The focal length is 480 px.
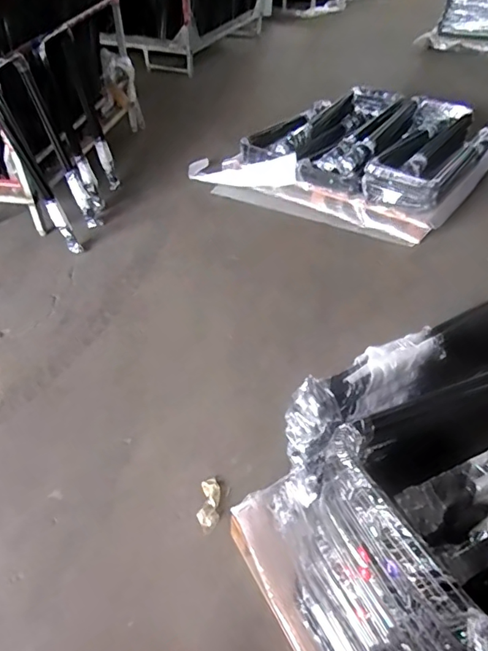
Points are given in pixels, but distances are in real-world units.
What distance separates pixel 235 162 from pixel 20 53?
3.943ft

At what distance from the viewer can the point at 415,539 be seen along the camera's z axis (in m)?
0.622

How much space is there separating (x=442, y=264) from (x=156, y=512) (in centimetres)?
173.1

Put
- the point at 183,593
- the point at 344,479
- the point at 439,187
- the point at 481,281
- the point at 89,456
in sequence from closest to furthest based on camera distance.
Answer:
the point at 344,479 < the point at 183,593 < the point at 89,456 < the point at 481,281 < the point at 439,187

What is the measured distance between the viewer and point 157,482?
5.017 ft

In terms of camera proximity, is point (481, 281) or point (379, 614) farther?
point (481, 281)

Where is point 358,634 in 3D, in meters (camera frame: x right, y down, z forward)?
(0.219, 0.593, 0.905)

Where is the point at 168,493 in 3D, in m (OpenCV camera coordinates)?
(-0.244, 0.541, 1.505)

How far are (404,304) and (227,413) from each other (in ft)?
3.368

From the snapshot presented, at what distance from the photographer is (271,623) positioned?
4.013ft

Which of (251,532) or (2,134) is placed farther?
(2,134)

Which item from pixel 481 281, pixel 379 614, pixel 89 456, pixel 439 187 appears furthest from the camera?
pixel 439 187

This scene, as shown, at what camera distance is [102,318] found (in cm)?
213.3

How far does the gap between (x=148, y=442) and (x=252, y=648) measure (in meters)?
0.708

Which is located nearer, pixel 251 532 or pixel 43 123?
pixel 251 532

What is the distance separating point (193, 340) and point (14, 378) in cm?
73.3

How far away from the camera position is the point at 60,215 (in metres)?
2.333

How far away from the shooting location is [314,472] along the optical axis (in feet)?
3.343

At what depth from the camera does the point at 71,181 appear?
8.060 ft

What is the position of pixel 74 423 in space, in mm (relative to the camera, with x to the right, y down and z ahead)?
(-611, 352, 1679)

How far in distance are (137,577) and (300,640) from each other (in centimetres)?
49.6

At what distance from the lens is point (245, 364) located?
1889 mm

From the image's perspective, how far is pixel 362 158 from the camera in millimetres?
2589
